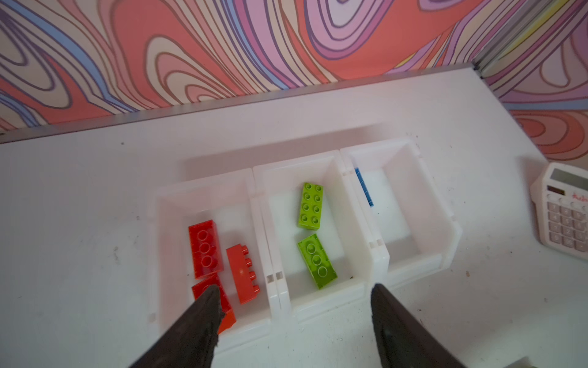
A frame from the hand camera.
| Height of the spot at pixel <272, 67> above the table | 3 cm. |
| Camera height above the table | 32 cm. |
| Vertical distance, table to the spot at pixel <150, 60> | 7 cm. |
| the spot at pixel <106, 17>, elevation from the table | 13 cm. |
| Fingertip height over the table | 21 cm. |
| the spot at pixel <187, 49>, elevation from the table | 8 cm. |
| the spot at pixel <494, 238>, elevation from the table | 0 cm. |
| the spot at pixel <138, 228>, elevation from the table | 0 cm. |
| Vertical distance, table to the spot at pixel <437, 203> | 7 cm. |
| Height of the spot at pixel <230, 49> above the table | 7 cm. |
